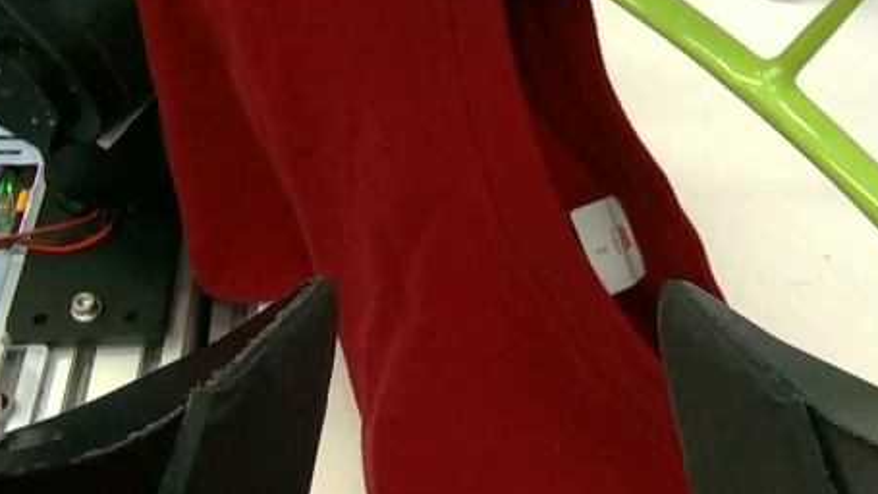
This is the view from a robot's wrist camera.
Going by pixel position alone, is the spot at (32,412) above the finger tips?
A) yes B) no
B
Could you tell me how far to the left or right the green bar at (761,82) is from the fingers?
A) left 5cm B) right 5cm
B
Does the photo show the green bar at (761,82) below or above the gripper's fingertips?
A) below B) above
B
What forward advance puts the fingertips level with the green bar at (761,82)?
3cm.
